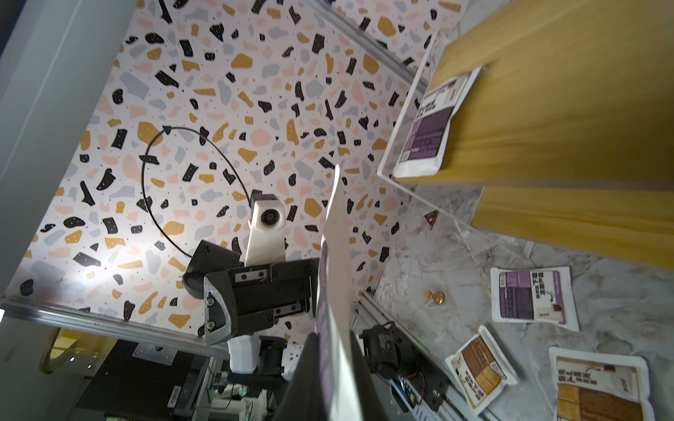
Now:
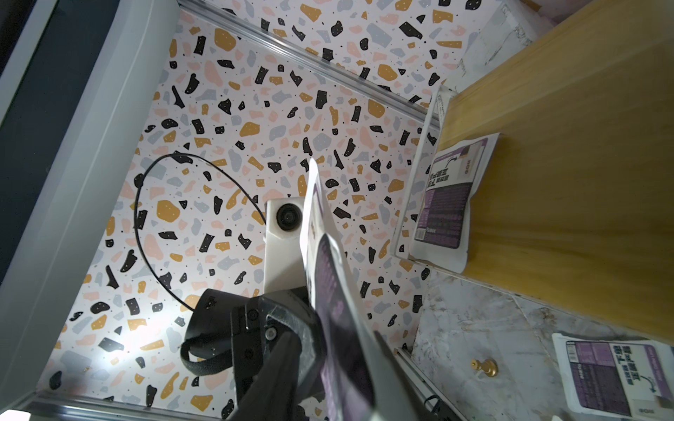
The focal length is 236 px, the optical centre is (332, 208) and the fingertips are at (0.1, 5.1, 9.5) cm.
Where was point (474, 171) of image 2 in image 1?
[457, 96]
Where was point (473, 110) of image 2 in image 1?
[463, 53]
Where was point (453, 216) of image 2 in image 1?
[435, 133]
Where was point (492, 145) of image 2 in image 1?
[475, 75]
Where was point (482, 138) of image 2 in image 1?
[467, 72]
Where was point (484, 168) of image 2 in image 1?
[466, 93]
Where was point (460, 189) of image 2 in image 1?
[444, 112]
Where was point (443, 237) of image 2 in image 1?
[424, 152]
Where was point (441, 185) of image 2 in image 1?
[428, 113]
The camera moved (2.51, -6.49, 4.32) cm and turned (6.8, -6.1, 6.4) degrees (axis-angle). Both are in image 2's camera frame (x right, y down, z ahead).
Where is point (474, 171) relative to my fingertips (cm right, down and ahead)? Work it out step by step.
Match in image 1: (457, 96)
Lens distortion: small, but non-square pixels can throw off triangulation
Depth ≈ 19.8 cm
Right of the camera = (x - centre x) * depth / focal length = (474 - 332) * 19.8 / 236 = 11.9 cm
Down from the camera = (y - centre y) * depth / focal length = (171 - 208) * 19.8 / 236 = -3.1 cm
From the fingertips = (right, down, depth) - fingertips = (11.9, -3.1, 19.8) - (0.1, 5.1, 9.5) = (11.8, -8.2, 10.3) cm
Between the fingers? no
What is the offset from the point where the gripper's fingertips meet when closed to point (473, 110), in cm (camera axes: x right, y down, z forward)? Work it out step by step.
Match in image 1: (463, 53)
Lens distortion: small, but non-square pixels can throw off triangulation
Depth ≈ 25.0 cm
Right of the camera ≈ 15.0 cm
Down from the camera ≈ -9.7 cm
From the fingertips = (right, down, depth) - fingertips = (15.0, -9.7, 25.0) - (0.1, 5.1, 9.5) = (14.9, -14.8, 15.5) cm
Between the fingers? no
